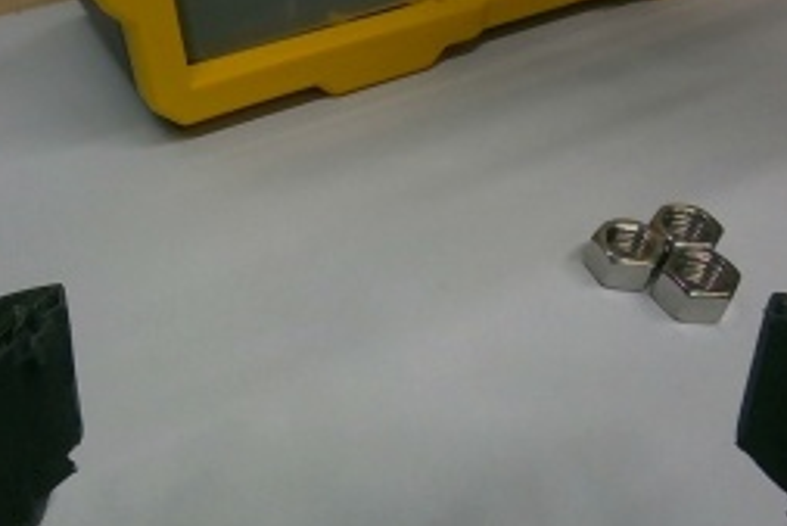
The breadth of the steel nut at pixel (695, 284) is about 20 millimeters.
